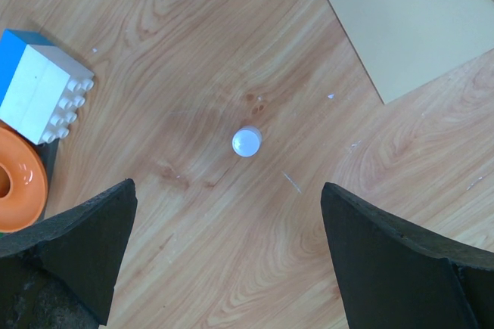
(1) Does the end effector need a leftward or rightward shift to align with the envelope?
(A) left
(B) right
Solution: B
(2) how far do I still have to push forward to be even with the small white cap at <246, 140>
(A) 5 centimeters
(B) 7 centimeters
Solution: B
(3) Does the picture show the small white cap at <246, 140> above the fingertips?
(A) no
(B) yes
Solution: B
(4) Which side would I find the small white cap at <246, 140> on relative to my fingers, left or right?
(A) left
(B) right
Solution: B
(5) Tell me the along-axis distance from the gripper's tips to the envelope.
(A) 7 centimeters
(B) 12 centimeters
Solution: B
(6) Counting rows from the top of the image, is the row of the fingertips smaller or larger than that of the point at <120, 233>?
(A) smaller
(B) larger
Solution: A
